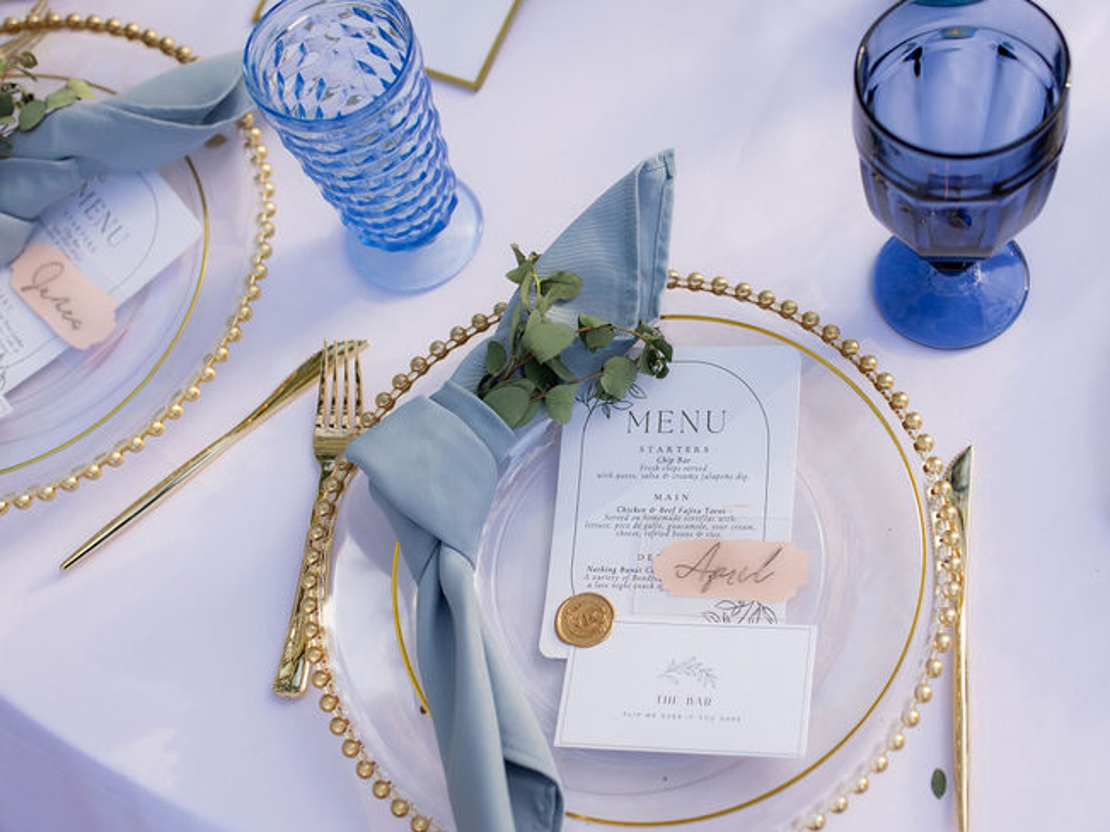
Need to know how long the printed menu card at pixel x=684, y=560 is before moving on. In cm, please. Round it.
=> 20 centimetres.
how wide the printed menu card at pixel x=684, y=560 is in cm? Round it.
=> 13 centimetres.
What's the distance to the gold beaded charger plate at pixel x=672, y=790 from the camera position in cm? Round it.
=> 78 centimetres.
